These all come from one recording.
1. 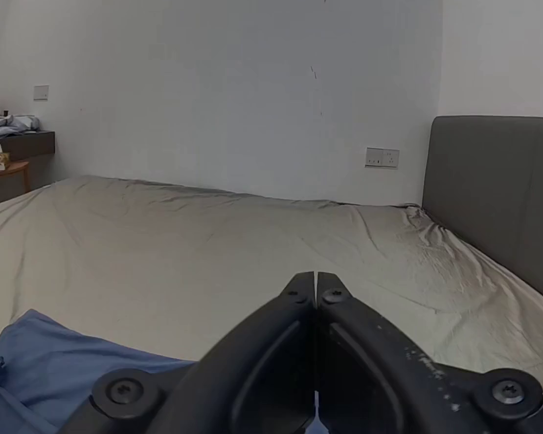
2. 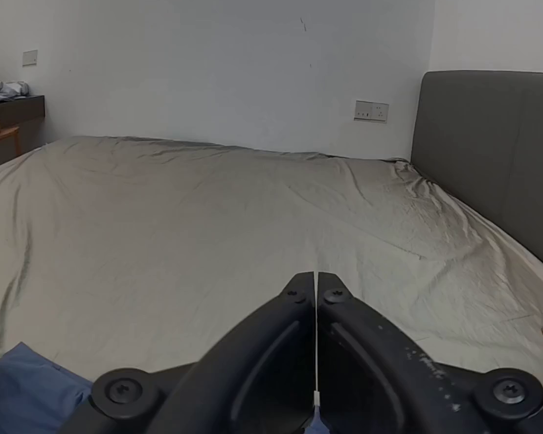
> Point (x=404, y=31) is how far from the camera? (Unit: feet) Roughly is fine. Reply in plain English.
About 3 feet from the camera.
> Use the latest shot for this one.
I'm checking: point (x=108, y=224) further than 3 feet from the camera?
no
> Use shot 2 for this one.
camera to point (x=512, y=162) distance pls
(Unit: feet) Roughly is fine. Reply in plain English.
It's about 2 feet away.
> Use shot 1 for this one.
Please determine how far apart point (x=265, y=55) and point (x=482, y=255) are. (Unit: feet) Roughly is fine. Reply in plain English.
About 4 feet, straight-line.
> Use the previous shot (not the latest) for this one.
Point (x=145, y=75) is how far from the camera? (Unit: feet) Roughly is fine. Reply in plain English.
It's roughly 4 feet from the lens.
